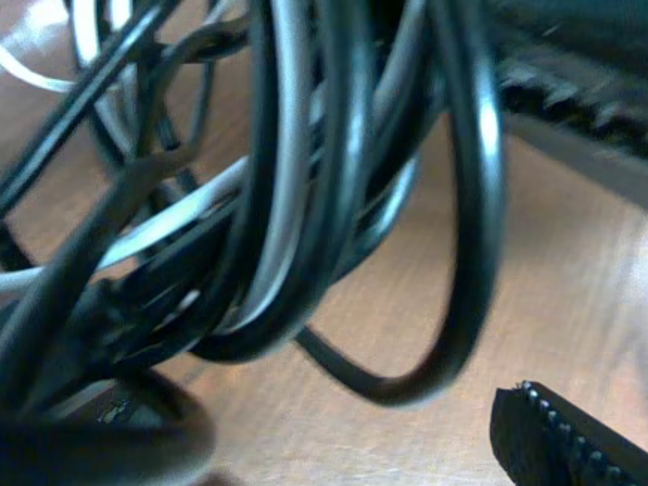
Can you tell how far the surface at (574,334) is from the camera?
Answer: 0.270 m.
Let me know the depth of the surface at (33,70).
Answer: 0.252 m.
Work out which of the surface at (545,445) and the surface at (188,357) is closer to the camera.
Answer: The surface at (545,445).
Report the point-to-point distance between the surface at (243,125) and the surface at (574,334).
Answer: 0.221 m.
What distance separates the surface at (528,173) from the camera?
Answer: 0.318 m.
Which has more distance from the camera: the surface at (580,204) or the surface at (243,125)?
Answer: The surface at (580,204).
how far between the surface at (528,173) and the surface at (33,70)
Answer: 0.298 m.
